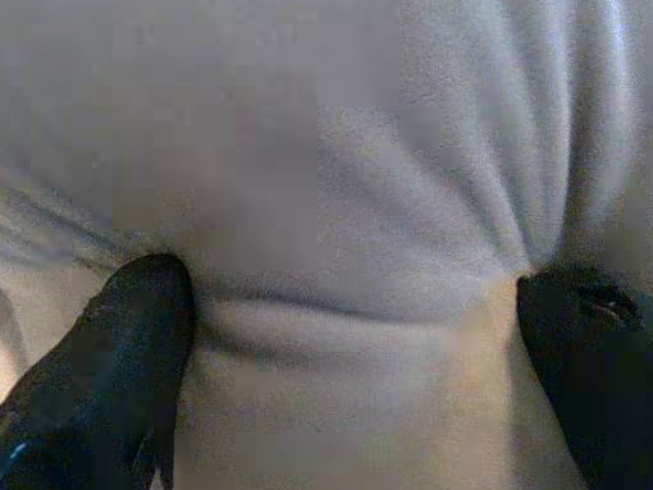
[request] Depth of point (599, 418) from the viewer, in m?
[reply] 0.075 meters
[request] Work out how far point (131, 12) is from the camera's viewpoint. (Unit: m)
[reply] 0.064 meters
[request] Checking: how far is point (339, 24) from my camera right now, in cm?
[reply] 6.5 centimeters
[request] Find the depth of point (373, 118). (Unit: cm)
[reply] 7.0 centimeters
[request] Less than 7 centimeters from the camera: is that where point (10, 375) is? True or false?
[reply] false
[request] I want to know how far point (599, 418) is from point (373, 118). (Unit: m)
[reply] 0.053 meters
